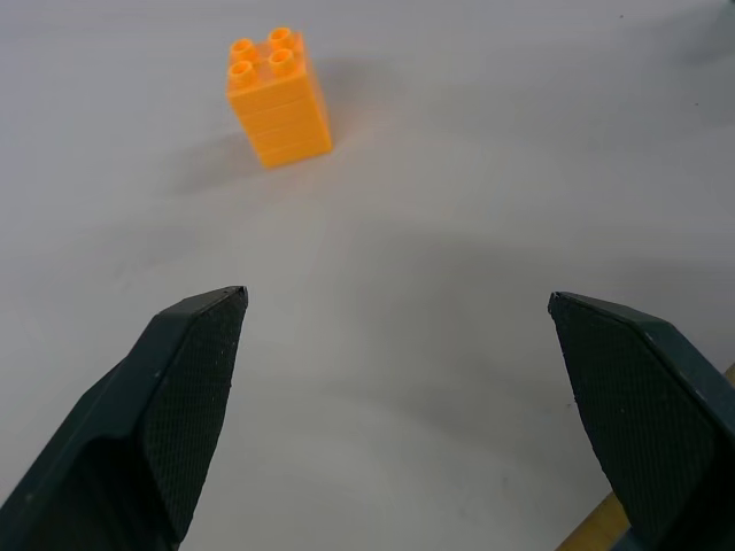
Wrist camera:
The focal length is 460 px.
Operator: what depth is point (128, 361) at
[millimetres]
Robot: ~65 mm
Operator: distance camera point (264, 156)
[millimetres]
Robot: ~199 mm
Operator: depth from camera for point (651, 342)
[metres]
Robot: ~0.069 m
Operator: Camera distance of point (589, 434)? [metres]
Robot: ~0.085 m
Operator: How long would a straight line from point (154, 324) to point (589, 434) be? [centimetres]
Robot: ~8.0 cm
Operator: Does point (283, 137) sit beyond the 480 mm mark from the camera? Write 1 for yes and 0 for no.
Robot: 0
